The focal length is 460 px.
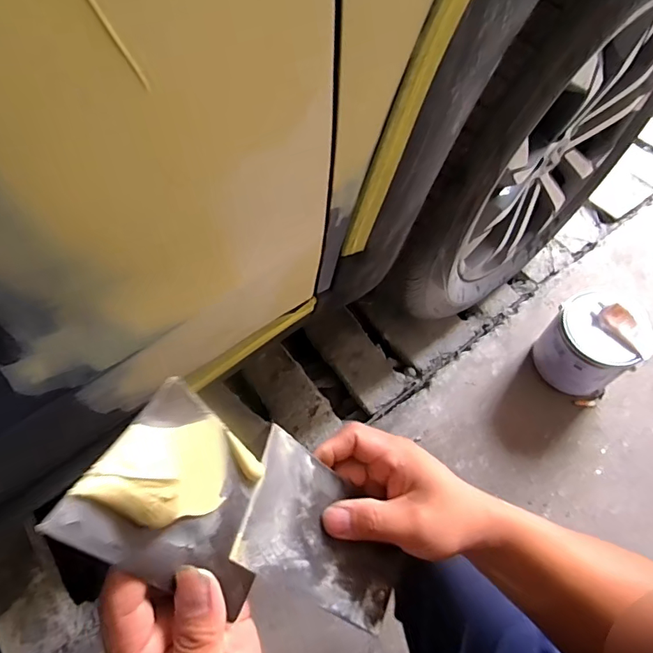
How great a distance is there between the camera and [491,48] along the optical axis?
362mm

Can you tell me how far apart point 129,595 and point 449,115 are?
15.79 inches

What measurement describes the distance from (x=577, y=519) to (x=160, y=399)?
0.87m

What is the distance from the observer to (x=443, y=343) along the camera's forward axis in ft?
3.41

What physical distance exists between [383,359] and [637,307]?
1.916 ft

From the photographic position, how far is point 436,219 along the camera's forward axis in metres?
0.60

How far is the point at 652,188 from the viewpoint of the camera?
3.944 feet

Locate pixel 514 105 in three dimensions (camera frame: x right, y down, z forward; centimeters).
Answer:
(21.2, -24.9, 51.5)

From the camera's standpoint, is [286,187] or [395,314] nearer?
[286,187]

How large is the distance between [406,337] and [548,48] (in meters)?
0.65

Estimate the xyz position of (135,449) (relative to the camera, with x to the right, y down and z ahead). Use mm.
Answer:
(-77, 49, 187)

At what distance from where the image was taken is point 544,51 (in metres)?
0.49

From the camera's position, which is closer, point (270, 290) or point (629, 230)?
point (270, 290)

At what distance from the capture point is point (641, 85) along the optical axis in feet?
2.62

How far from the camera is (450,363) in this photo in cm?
97.3

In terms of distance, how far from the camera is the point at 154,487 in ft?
0.61

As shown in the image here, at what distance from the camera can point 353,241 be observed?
0.49 meters

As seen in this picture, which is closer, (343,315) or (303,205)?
(303,205)

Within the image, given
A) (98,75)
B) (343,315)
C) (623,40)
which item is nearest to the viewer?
(98,75)

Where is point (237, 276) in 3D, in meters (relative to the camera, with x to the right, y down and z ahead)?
(-0.071, -0.040, 0.370)

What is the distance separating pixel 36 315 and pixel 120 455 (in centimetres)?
15.4

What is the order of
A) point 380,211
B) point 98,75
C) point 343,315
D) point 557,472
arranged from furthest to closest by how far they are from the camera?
1. point 343,315
2. point 557,472
3. point 380,211
4. point 98,75

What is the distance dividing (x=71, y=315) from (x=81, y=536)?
0.18 m
